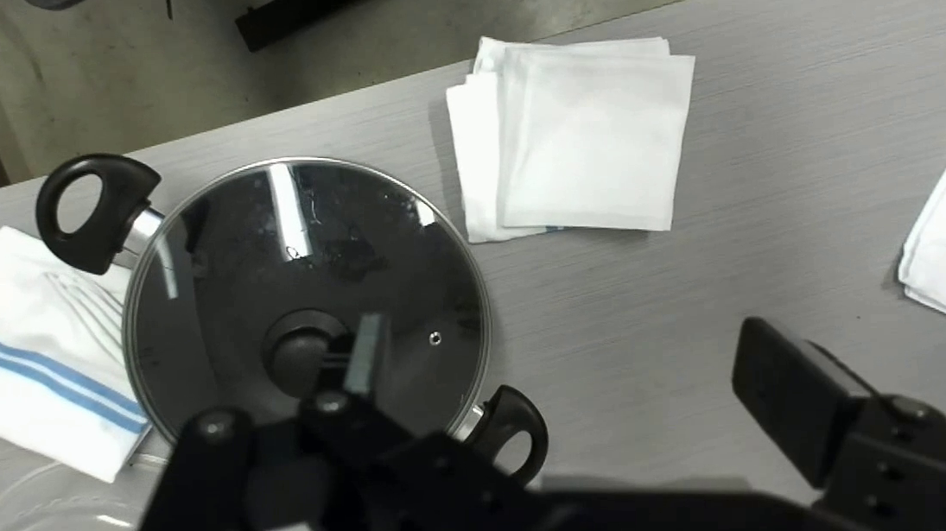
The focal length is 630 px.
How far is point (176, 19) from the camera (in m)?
1.292
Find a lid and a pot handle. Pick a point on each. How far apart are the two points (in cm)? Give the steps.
Lid: at (305, 245), depth ≈ 41.2 cm
Pot handle: at (85, 247), depth ≈ 40.8 cm
Difference in the image plane ≈ 14.0 cm
Depth difference = 41.2 − 40.8 = 0.4 cm
Distance = √(difference in the image plane² + depth difference²) = √(14.0² + 0.4²) = 14.0 cm
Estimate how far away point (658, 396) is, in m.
0.580
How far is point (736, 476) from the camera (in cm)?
60.4
